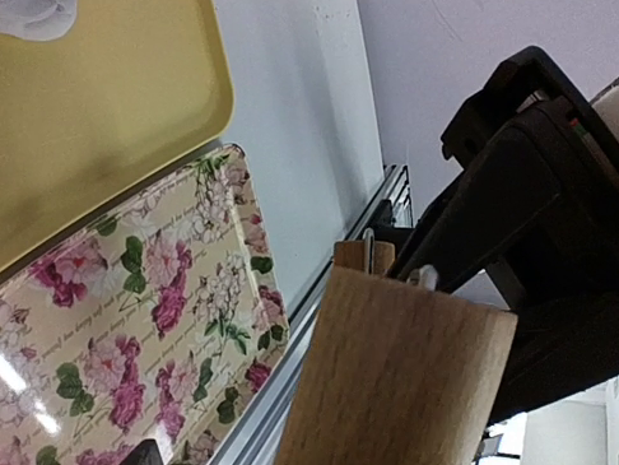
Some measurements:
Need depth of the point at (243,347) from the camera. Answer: 15 in.
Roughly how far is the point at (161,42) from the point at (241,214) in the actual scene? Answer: They're about 6 in apart.
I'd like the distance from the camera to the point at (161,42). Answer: The camera is 10 in from the point at (161,42).
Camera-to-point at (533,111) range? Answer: That's 4 in.
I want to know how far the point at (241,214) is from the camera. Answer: It's 14 in away.
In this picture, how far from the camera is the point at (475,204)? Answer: About 4 in.
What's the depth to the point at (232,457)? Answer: The camera is 14 in from the point at (232,457).
